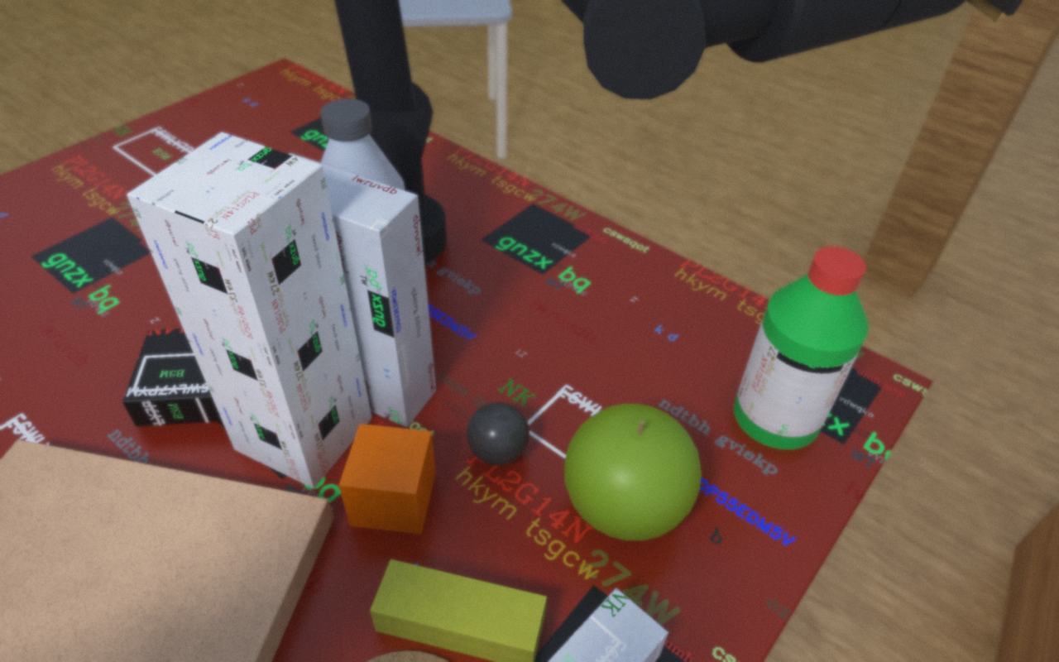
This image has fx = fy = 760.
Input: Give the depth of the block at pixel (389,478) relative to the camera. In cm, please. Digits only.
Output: 45.6
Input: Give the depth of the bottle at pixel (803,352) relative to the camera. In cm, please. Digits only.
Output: 46.9
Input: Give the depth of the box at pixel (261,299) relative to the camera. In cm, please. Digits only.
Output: 38.6
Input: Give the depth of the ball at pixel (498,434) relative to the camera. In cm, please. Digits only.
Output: 49.1
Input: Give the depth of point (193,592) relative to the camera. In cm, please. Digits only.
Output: 42.7
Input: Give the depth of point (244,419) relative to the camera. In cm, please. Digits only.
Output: 48.2
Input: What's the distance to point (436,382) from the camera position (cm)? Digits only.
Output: 57.1
